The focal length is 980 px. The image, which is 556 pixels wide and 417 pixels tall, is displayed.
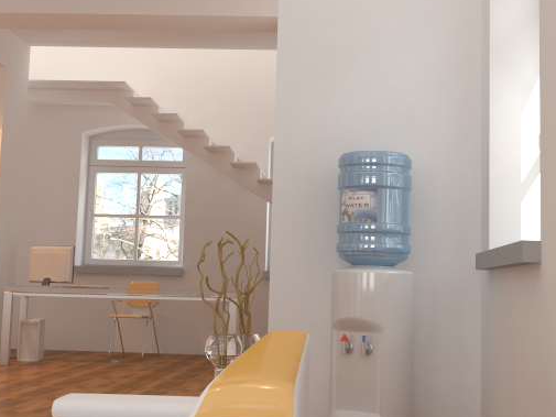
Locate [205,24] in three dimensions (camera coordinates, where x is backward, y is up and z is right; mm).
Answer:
(-8199, 1554, -613)

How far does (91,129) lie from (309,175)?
23.5ft

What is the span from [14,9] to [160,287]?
458 centimetres

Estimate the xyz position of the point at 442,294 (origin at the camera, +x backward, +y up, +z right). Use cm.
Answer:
(-518, -45, 87)

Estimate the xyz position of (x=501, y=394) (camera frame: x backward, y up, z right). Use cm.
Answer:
(-443, -84, 101)

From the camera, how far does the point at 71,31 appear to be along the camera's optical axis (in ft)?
33.2

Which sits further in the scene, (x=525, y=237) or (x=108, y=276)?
(x=108, y=276)

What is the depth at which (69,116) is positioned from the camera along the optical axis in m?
12.0

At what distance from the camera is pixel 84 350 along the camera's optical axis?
11.7 meters

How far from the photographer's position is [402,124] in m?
5.27

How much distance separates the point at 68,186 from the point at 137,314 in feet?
6.16

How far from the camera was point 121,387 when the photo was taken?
768cm

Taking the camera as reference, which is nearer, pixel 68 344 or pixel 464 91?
pixel 464 91

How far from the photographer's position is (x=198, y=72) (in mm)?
11922

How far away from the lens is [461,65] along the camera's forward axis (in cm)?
527

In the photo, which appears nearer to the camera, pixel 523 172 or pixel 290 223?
pixel 523 172

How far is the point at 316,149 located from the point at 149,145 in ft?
23.6

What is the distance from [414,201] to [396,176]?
17.0 inches

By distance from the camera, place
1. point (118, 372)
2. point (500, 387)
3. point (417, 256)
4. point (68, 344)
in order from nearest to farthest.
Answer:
point (500, 387) → point (417, 256) → point (118, 372) → point (68, 344)

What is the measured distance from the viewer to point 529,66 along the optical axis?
194 inches

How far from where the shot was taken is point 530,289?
12.4ft

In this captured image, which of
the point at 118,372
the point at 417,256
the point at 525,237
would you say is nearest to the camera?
the point at 525,237

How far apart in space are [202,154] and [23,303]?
253 centimetres
